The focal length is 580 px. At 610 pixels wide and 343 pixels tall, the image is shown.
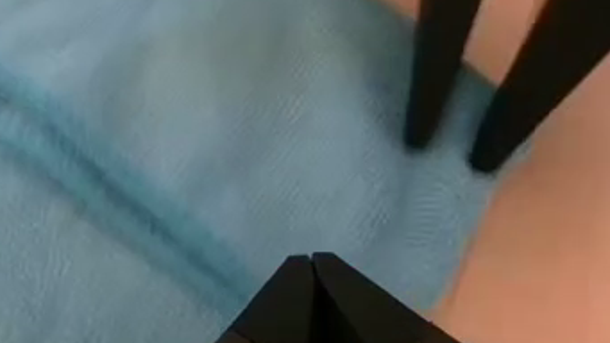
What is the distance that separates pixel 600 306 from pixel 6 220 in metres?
0.139

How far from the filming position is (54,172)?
0.121 metres

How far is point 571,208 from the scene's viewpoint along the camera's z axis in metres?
0.157

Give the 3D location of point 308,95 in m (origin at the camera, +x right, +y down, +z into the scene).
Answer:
(0.001, -0.020, 0.153)

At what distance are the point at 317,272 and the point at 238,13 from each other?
90mm

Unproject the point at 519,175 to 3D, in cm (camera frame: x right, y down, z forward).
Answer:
(5.6, 0.1, 15.8)

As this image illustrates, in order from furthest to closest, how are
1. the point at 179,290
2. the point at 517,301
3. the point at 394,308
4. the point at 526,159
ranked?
the point at 526,159
the point at 517,301
the point at 179,290
the point at 394,308

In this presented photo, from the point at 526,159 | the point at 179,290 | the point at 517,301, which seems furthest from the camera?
the point at 526,159

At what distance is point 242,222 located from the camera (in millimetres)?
129

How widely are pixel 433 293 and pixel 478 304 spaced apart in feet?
0.036

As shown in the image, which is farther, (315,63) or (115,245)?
(315,63)

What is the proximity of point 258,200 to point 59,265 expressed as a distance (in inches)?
1.78

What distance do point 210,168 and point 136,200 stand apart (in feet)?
0.063

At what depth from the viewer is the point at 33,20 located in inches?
5.48

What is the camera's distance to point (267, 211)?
132 millimetres

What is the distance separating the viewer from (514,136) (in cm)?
13.0

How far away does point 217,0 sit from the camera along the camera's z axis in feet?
0.524

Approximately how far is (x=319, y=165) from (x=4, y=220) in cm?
7.2

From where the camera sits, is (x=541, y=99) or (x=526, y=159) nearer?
(x=541, y=99)

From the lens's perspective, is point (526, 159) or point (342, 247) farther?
point (526, 159)

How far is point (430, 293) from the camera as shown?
0.137m

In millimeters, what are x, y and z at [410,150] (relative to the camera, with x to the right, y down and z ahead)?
(27, -5, 151)

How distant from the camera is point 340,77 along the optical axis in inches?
6.21
